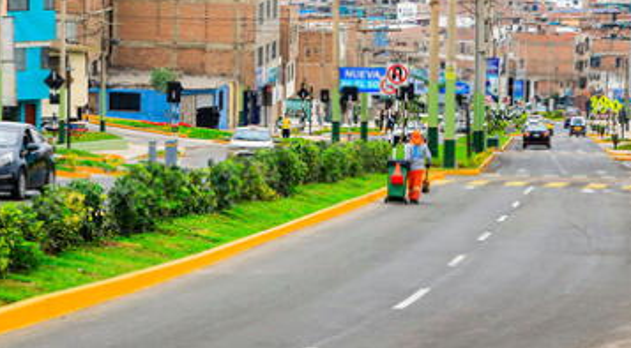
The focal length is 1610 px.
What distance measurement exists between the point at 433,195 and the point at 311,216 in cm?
977

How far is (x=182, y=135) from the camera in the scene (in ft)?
258

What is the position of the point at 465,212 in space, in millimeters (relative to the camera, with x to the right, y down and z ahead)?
(3164, 817, 34175)

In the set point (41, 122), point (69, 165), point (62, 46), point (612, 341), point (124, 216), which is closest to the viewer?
point (612, 341)

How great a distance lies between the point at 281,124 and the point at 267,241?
51724mm

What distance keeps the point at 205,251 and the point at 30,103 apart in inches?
2233

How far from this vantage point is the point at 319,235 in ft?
92.3

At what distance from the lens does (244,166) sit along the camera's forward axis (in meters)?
31.4

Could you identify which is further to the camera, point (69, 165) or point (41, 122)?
point (41, 122)

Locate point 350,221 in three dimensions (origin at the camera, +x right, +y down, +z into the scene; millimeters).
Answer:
(680, 919, 31163)

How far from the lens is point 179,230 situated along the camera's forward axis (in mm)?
24910

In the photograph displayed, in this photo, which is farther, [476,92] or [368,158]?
[476,92]

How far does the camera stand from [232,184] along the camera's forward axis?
29436 mm

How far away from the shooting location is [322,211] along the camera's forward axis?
31713mm

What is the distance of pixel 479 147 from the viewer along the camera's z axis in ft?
221

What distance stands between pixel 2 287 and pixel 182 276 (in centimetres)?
422

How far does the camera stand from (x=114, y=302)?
18.6 meters

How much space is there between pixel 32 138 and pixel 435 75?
2156 cm

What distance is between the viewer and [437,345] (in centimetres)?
1605

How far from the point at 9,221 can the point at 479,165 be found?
132 feet

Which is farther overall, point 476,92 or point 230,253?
point 476,92

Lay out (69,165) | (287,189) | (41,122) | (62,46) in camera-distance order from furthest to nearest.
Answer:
(41,122), (62,46), (69,165), (287,189)

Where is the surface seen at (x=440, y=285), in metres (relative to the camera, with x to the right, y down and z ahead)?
(1.64, 1.46, 21.24)
